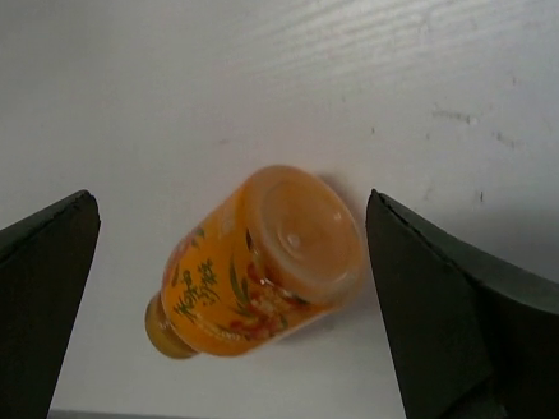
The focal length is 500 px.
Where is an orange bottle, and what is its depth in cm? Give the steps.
Position in the image: (273, 261)
Edges: (216, 208), (279, 335)
Apparent size = sqrt((279 - 216)^2 + (335 - 208)^2) = 142 px
Real size: about 5.6 cm
Distance = focal length * real size / apparent size = 500 * 5.6 / 142 = 19.7 cm
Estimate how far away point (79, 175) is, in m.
0.319
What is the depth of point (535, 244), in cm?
20.4
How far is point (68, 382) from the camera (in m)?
0.347
